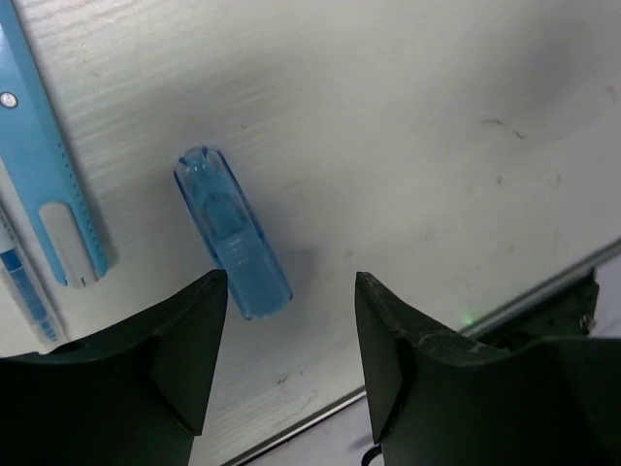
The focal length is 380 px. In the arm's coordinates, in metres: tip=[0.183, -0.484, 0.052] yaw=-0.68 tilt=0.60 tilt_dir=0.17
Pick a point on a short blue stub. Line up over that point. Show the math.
Short blue stub: at (231, 233)
Where the gripper would land: (270, 253)
Offset right in the image ≈ -0.016 m
Offset up in the image ≈ 0.014 m
Image right, in the arm's axes = (cos(yaw), sin(yaw)) = (cos(-0.68), sin(-0.68)) = (0.778, -0.629)
Image up, in the arm's axes = (-sin(yaw), cos(yaw)) = (0.629, 0.778)
Move = offset right * image right + offset up * image up = -0.016 * (0.778, -0.629) + 0.014 * (0.629, 0.778) = (-0.004, 0.021) m
Target = tip + move = (0.183, -0.484) + (-0.004, 0.021) = (0.179, -0.463) m
Distance to move = sqrt((-0.004)^2 + 0.021^2) = 0.021 m
Lined up already (within 0.02 m)? 0.021 >= 0.02, so no
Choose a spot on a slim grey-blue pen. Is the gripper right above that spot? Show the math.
Slim grey-blue pen: at (24, 286)
Where the gripper would land: (270, 253)
Offset right in the image ≈ -0.096 m
Offset up in the image ≈ -0.001 m
Image right, in the arm's axes = (cos(yaw), sin(yaw)) = (cos(-0.68), sin(-0.68)) = (0.778, -0.629)
Image up, in the arm's axes = (-sin(yaw), cos(yaw)) = (0.629, 0.778)
Move = offset right * image right + offset up * image up = -0.096 * (0.778, -0.629) + (-0.001) * (0.629, 0.778) = (-0.075, 0.060) m
Target = tip + move = (0.183, -0.484) + (-0.075, 0.060) = (0.108, -0.424) m
Distance to move = sqrt((-0.075)^2 + 0.060^2) = 0.096 m
Lined up (within 0.02 m)? 0.096 >= 0.02, so no
